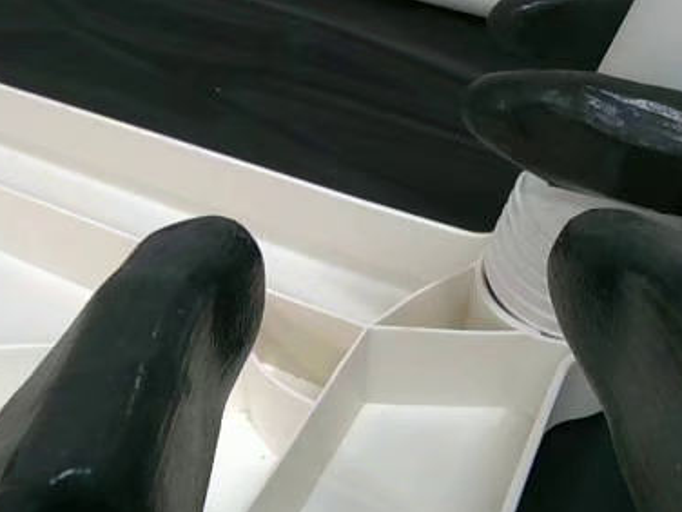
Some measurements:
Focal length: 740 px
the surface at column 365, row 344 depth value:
21.6 centimeters
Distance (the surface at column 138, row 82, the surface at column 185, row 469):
39.6 centimeters
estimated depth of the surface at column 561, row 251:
10.1 centimeters
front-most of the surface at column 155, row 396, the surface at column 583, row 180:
the surface at column 155, row 396
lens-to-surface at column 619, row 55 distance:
17.1 centimeters
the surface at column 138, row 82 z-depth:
43.3 centimeters
